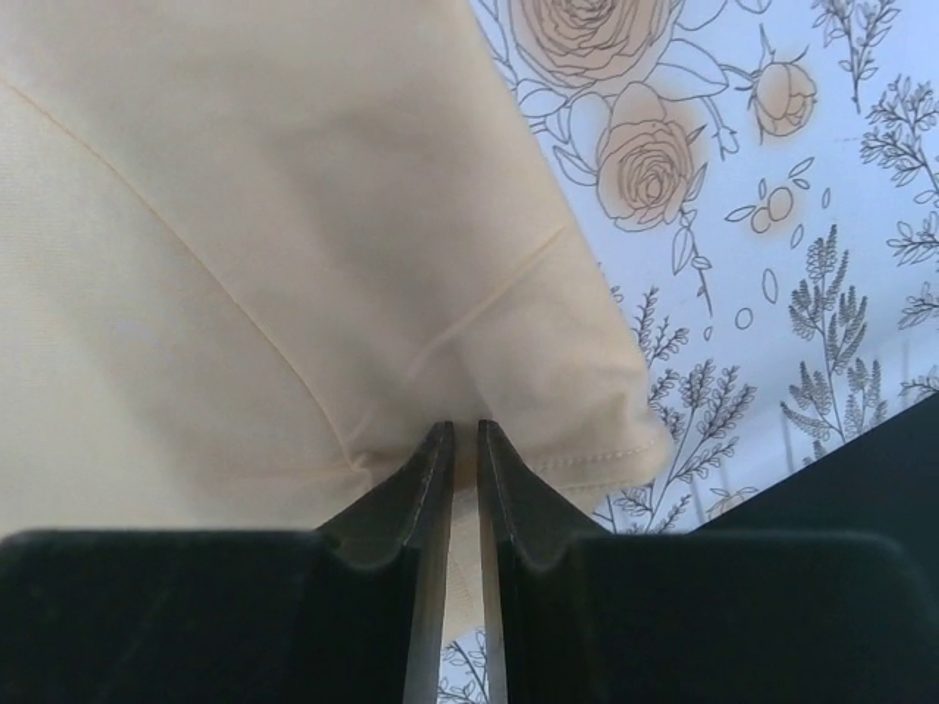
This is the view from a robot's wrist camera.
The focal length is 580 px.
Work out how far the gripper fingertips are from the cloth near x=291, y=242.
The gap is 6.3 cm.
